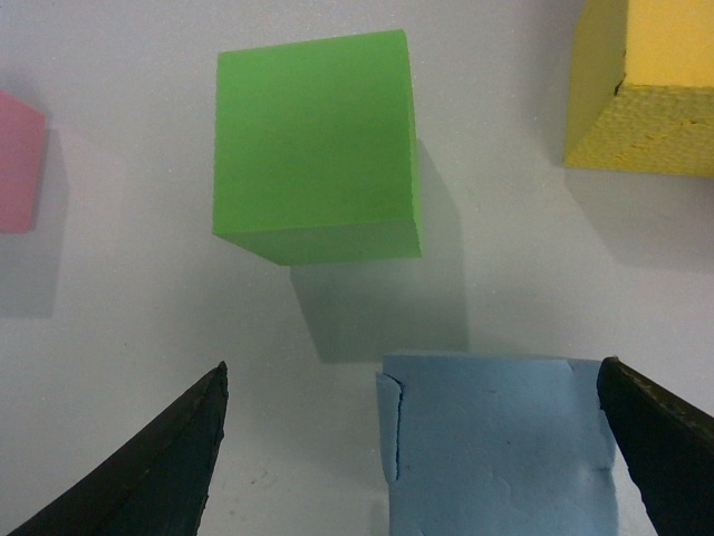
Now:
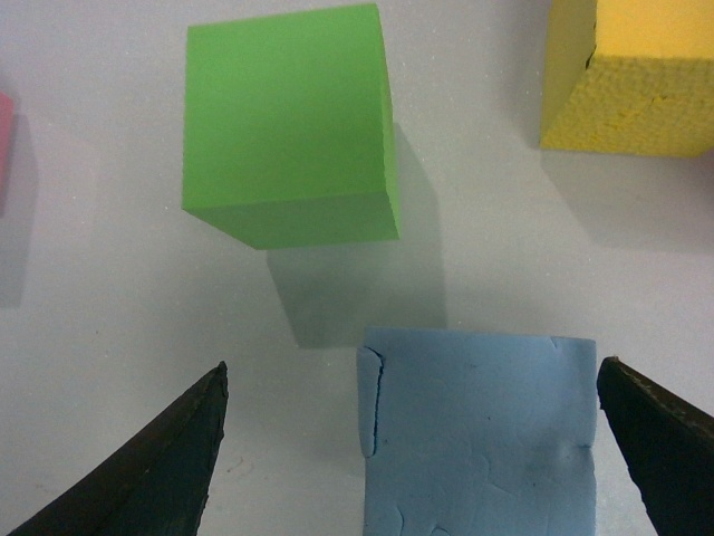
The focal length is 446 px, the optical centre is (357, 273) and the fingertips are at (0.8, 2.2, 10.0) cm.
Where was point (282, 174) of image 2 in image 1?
[311, 201]
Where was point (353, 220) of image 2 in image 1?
[378, 242]
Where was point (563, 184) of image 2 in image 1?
[587, 203]
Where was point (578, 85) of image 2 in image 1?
[606, 110]
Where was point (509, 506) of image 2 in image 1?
[532, 529]
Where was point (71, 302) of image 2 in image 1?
[100, 313]
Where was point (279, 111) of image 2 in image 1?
[307, 138]
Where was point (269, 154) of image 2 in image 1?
[297, 181]
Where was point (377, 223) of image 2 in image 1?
[401, 245]
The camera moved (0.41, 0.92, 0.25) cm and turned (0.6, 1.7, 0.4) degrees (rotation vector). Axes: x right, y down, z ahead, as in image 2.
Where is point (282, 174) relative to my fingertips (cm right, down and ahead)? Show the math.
Match in image 1: (311, 201)
Lens distortion: small
Without the rotation = (311, 201) rotated by (-0.6, -1.7, -0.4) degrees = (297, 206)
Disparity in y = 206 − 174 = 32 px
Pixels from centre = 206 − 273 = -67 px
Depth = (focal length × move down − pixels from centre × move ahead) ÷ disparity = (446 × 0.92 − (-67) × 0.25) ÷ 32 = (410.32 − (-16.75)) ÷ 32 = 427.07 ÷ 32 = 13.3 cm
Right of the camera = (x − centre x) × depth ÷ focal length = (282 − 357) × 13.3 ÷ 446 = -2.2 cm
Down from the camera = (y − centre y) × depth ÷ focal length = (174 − 273) × 13.3 ÷ 446 = -3.0 cm
From the fingertips = (right, down, depth) − fingertips = (-2.2, -3.0, 13.3) − (0.8, 2.2, 10.0) = (-3.0, -5.2, 3.3) cm
Would the fingertips close on that exact spot? no
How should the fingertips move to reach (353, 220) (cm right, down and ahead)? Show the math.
Match in image 1: (378, 242)
Lens distortion: small
Without the rotation = (378, 242) rotated by (-0.6, -1.7, -0.4) degrees = (365, 247)
Disparity in y = 247 − 220 = 27 px
Pixels from centre = 247 − 273 = -26 px
Depth = (focal length × move down − pixels from centre × move ahead) ÷ disparity = (446 × 0.92 − (-26) × 0.25) ÷ 27 = (410.32 − (-6.5)) ÷ 27 = 416.82 ÷ 27 = 15.4 cm
Right of the camera = (x − centre x) × depth ÷ focal length = (353 − 357) × 15.4 ÷ 446 = -0.1 cm
Down from the camera = (y − centre y) × depth ÷ focal length = (220 − 273) × 15.4 ÷ 446 = -1.8 cm
From the fingertips = (right, down, depth) − fingertips = (-0.1, -1.8, 15.4) − (0.8, 2.2, 10.0) = (-0.9, -4.0, 5.4) cm
Would the fingertips close on that exact spot? no
